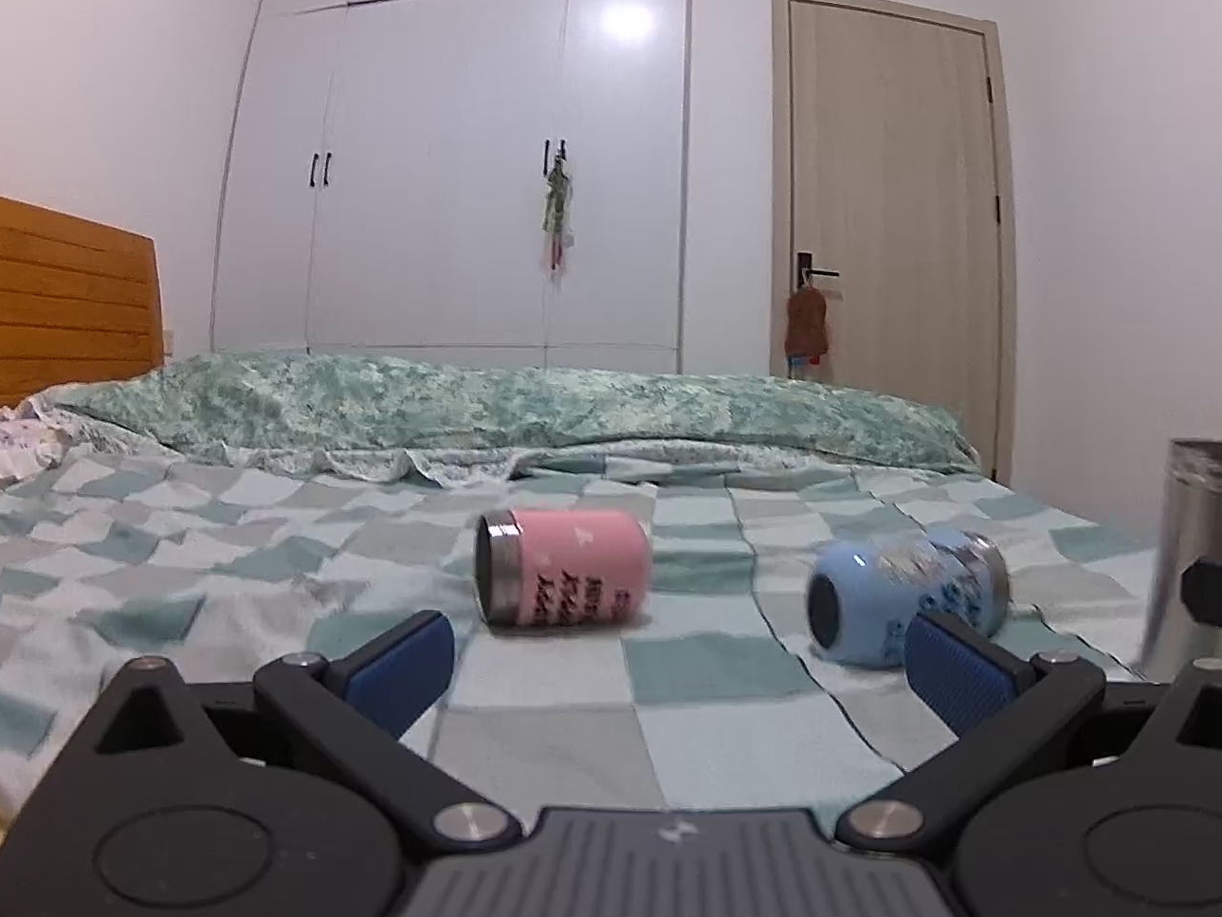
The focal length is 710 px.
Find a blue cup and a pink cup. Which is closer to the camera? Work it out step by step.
Blue cup: at (866, 594), depth ≈ 38.6 cm
Pink cup: at (544, 568), depth ≈ 45.4 cm
Depths: 38.6 < 45.4
Answer: blue cup
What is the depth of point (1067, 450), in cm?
210.0
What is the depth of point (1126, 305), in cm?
178.2
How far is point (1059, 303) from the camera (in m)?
2.138
